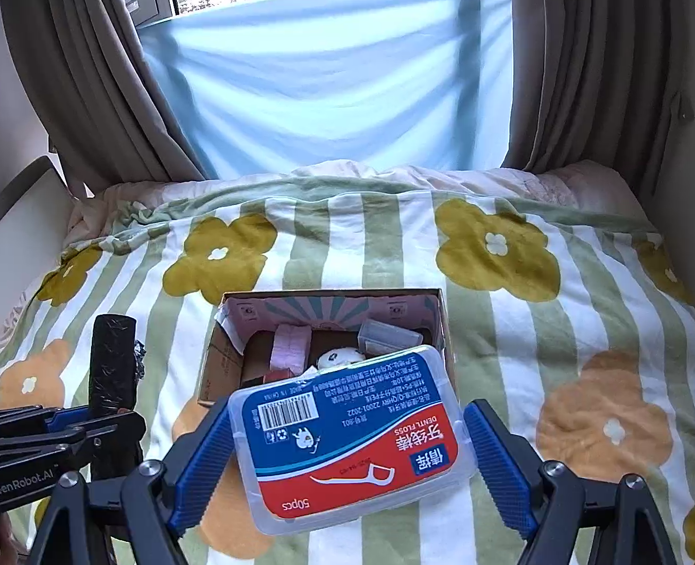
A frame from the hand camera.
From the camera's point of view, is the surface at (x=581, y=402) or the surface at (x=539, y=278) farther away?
the surface at (x=539, y=278)

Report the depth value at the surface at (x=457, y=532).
approx. 28 cm

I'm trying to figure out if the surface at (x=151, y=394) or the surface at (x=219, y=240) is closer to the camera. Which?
the surface at (x=151, y=394)

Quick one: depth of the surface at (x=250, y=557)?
approx. 27 cm

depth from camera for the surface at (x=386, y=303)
approx. 43 cm

